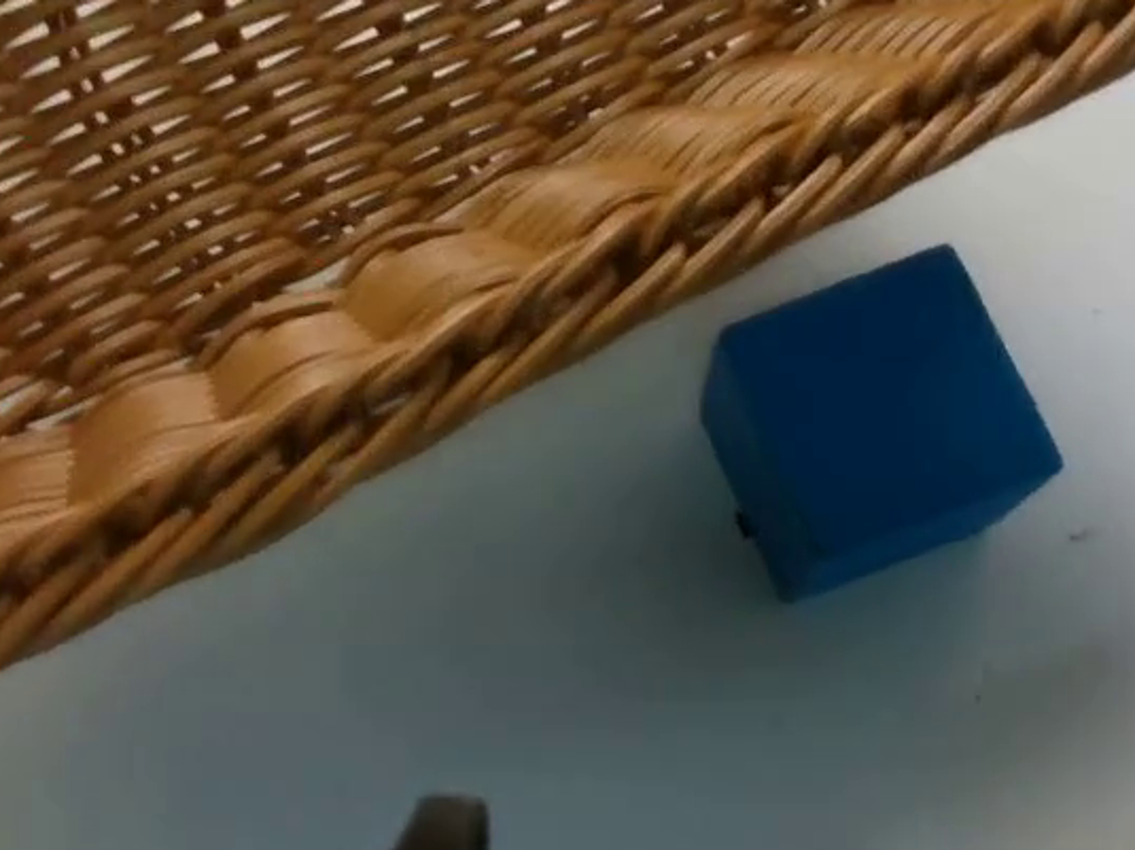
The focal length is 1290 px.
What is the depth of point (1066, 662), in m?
0.28
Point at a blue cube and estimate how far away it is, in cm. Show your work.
Location: (877, 433)
Opposite edges: (730, 480), (1012, 363)
Span in the image = sqrt((1012 - 730)^2 + (480 - 363)^2) = 305 px
Physical span ≈ 6.3 cm
Distance = focal length * physical span / span in the image = 1290 * 6.3 / 305 = 26.6 cm
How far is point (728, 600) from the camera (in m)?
0.29
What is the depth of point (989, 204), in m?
0.31
